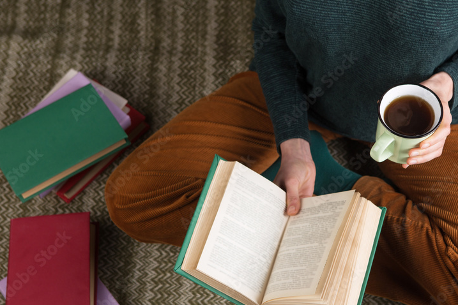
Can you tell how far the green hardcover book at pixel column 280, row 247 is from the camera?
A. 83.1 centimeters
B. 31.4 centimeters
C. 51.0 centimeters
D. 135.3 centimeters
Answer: A
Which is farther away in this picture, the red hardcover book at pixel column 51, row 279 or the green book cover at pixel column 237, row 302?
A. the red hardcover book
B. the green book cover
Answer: A
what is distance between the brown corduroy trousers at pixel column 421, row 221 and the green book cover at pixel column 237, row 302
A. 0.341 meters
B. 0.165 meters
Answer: A
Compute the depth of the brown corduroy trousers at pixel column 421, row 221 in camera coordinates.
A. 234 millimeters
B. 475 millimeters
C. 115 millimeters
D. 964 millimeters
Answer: D
